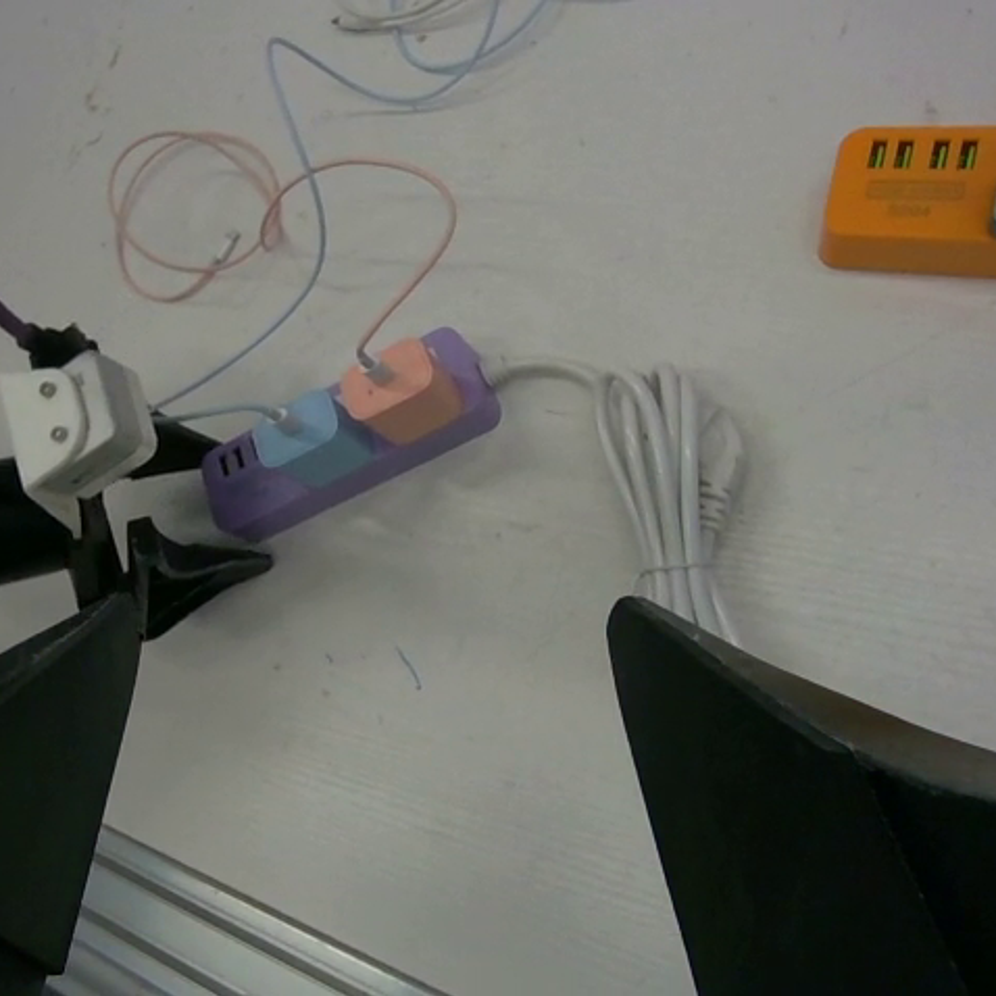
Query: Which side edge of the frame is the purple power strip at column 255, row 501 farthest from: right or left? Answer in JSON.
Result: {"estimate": "right"}
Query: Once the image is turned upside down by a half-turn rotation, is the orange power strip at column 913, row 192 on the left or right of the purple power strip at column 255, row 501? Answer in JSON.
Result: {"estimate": "left"}
